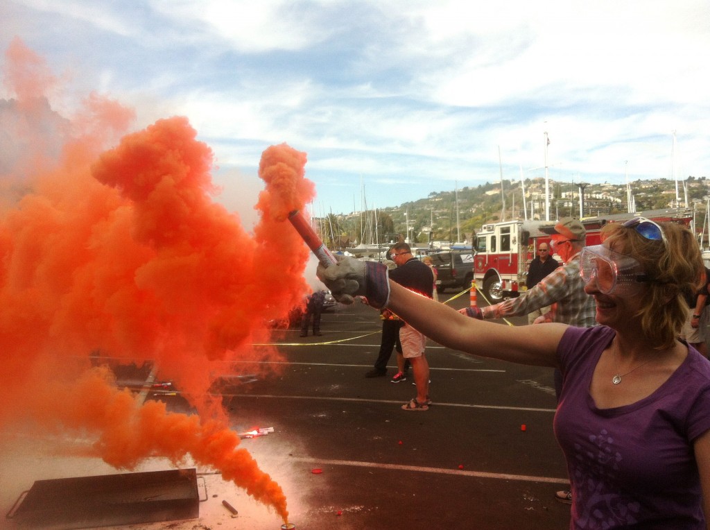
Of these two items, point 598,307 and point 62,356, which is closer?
point 598,307

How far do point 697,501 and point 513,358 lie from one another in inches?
28.5

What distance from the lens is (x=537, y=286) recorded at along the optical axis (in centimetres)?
444

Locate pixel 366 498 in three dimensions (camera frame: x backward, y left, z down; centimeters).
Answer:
(-443, -9, 190)

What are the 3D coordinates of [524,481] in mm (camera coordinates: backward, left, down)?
(-4766, -1490, 1899)

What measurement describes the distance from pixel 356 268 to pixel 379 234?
2229 inches

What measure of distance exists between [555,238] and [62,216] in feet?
13.9

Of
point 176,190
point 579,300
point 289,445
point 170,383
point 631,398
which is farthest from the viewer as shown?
point 170,383

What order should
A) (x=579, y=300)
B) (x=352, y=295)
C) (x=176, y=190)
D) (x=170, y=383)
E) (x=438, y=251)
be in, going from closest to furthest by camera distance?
(x=352, y=295)
(x=176, y=190)
(x=579, y=300)
(x=170, y=383)
(x=438, y=251)

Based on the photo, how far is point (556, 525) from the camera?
4035 millimetres

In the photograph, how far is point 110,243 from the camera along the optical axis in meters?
4.02

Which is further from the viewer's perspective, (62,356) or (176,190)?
(62,356)

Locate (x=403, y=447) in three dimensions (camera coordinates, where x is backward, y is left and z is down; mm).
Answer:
(-5555, -494, 1872)

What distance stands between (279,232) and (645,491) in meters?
2.64

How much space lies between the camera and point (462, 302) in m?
21.4

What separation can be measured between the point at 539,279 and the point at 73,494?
20.5 feet

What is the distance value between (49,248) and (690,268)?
14.1ft

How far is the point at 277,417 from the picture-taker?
257 inches

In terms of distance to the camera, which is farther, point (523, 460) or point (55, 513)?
point (523, 460)

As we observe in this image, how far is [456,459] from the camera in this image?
5250 millimetres

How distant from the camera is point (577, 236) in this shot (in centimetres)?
484

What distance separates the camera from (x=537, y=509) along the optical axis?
427 cm

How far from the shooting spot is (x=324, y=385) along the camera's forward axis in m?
8.22
